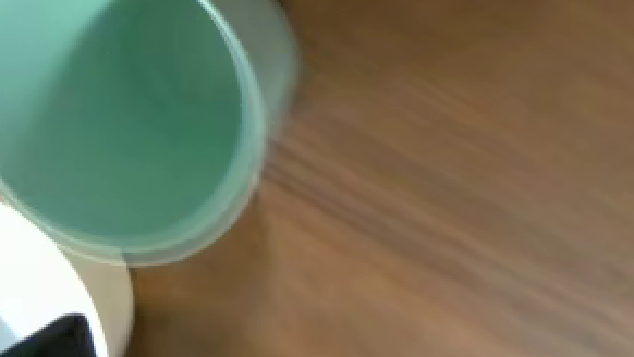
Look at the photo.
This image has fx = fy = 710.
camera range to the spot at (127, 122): 24.1 centimetres
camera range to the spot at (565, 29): 23.2 centimetres
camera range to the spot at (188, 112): 26.4 centimetres
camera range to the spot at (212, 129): 26.0 centimetres
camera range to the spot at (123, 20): 24.5 centimetres
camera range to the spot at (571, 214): 25.3 centimetres
